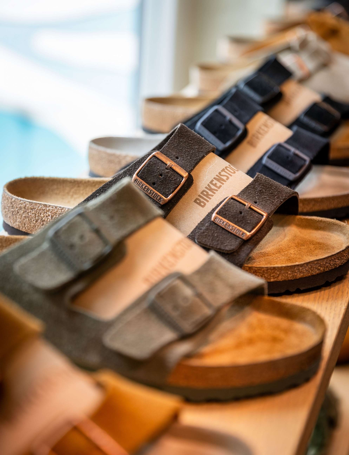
The distance between the camera and the black rubber sole at (244, 390) comes out to 0.445 m.
The distance between the camera and the copper buckle at (234, 226) comes out to 0.556 m.
From the lens, the adjustable strap at (178, 309) is about 0.454 m away.
The overall length of the copper buckle at (234, 226) works out to 0.040 m.
